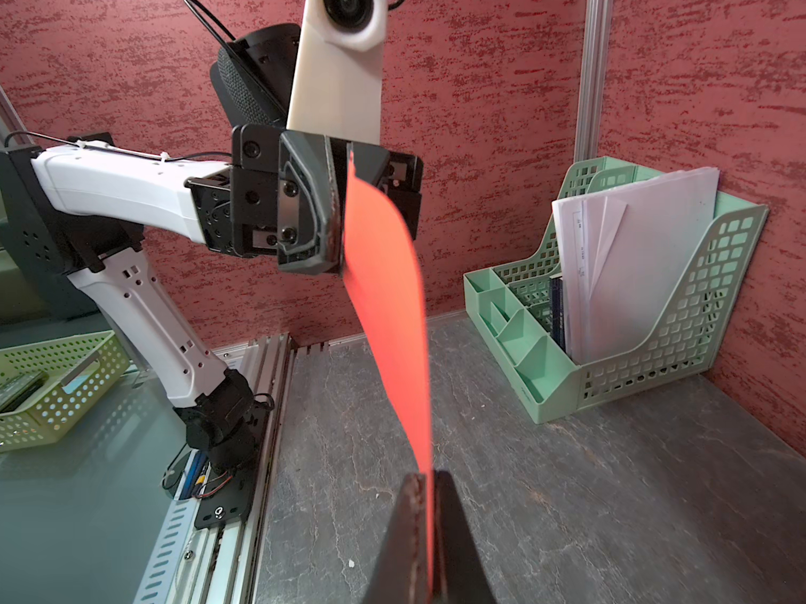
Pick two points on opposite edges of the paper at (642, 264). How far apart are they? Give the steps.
Real span ~ 21.9 cm
Opposite edges: (634, 182), (649, 332)
Span in pixels = sqrt((649 - 634)**2 + (332 - 182)**2) = 151 px
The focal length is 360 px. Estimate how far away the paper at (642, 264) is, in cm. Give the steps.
Depth = focal length * real span / span in pixels = 360 * 21.9 / 151 = 52.2 cm
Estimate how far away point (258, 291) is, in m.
0.78
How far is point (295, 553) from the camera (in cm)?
44.8
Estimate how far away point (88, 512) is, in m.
0.52
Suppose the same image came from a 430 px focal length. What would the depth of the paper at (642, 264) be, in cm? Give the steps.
Depth = focal length * real span / span in pixels = 430 * 21.9 / 151 = 62.4 cm
